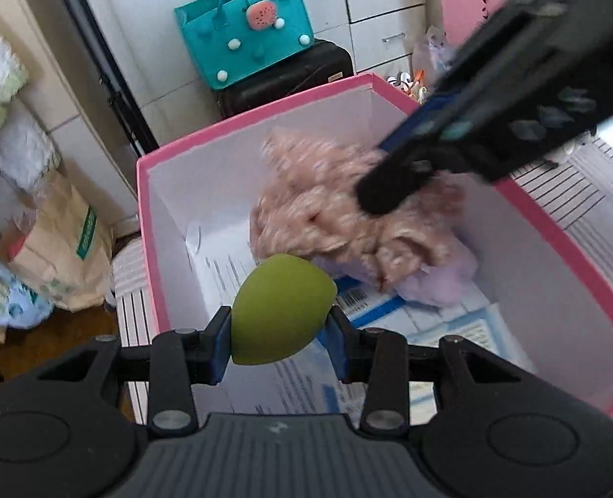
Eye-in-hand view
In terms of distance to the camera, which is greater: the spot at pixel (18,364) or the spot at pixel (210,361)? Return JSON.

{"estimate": "spot at pixel (18,364)"}

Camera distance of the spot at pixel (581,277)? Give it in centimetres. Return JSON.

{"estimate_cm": 14.8}

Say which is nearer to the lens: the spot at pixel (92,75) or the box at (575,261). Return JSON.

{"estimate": "box at (575,261)"}

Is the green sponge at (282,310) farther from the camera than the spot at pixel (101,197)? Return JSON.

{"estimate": false}

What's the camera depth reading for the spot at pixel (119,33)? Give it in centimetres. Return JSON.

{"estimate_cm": 70.1}

